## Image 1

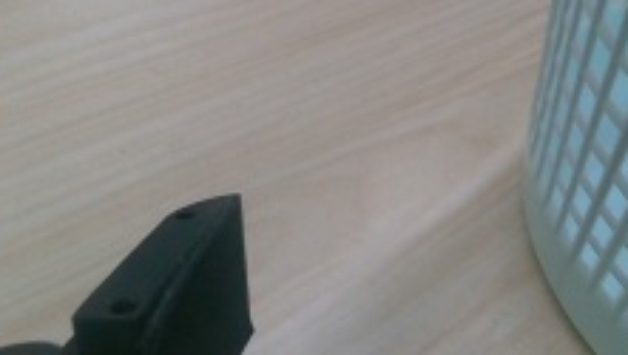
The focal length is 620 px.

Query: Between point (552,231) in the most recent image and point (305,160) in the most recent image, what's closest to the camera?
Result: point (552,231) in the most recent image
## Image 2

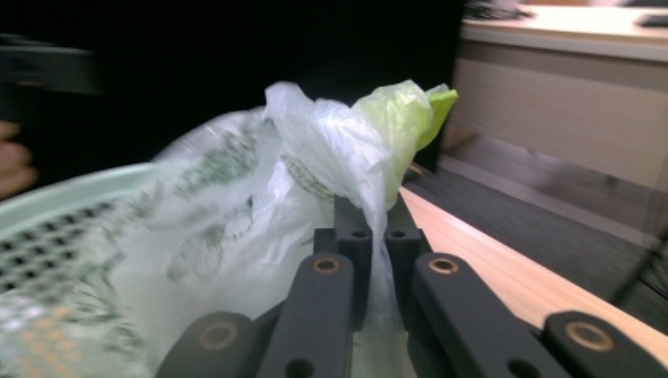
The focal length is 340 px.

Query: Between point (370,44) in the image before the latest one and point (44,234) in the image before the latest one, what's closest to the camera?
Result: point (44,234) in the image before the latest one
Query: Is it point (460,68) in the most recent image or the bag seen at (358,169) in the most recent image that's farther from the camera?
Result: point (460,68) in the most recent image
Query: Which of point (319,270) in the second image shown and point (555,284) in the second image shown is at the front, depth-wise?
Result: point (319,270) in the second image shown
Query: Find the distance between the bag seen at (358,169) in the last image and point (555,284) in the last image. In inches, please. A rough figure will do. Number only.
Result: 18
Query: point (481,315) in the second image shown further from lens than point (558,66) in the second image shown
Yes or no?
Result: No.
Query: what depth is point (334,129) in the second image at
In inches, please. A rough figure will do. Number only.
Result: 5
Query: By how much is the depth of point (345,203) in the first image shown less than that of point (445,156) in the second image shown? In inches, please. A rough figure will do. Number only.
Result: 70
